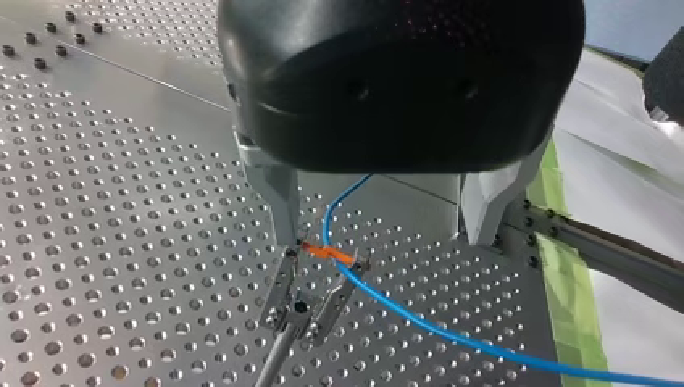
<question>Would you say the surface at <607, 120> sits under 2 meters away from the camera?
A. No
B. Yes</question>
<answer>B. Yes</answer>
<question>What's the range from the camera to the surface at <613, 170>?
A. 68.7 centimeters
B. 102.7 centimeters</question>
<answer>A. 68.7 centimeters</answer>
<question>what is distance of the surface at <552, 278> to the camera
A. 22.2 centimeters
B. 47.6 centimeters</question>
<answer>B. 47.6 centimeters</answer>
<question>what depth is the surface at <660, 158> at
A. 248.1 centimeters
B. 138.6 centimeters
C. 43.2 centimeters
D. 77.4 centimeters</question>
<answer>D. 77.4 centimeters</answer>
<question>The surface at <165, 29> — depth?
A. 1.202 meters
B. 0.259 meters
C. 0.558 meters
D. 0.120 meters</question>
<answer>C. 0.558 meters</answer>
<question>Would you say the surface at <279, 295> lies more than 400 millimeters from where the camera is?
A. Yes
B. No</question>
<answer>B. No</answer>
